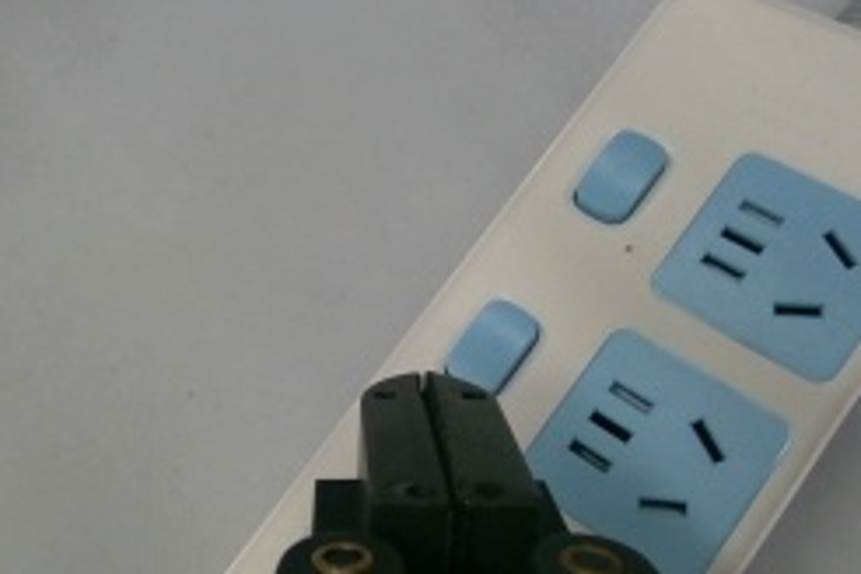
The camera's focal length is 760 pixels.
Question: What's the minimum gripper opening that fits around the blue switches?
Answer: around 11mm

Question: Let me check the distance from the blue switches at [621, 173] to the power strip at [722, 288].
Answer: around 29mm

Question: Let me know the length of the blue switches.
Answer: around 18mm

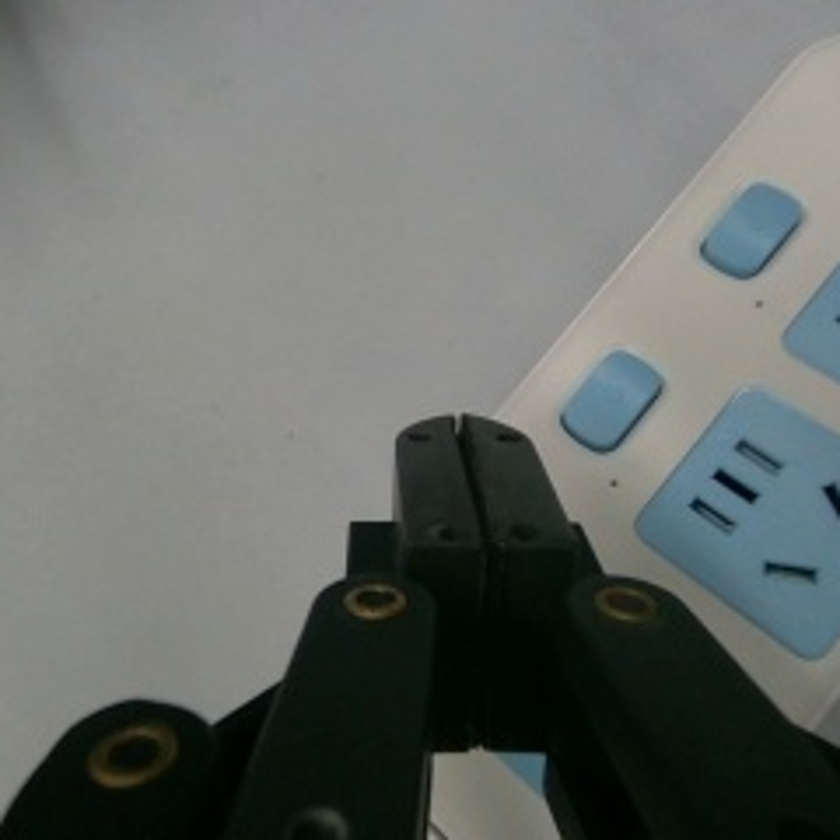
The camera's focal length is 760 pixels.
Question: What's the minimum gripper opening that fits around the blue switch?
Answer: around 12mm

Question: Let me know the length of the blue switch.
Answer: around 18mm

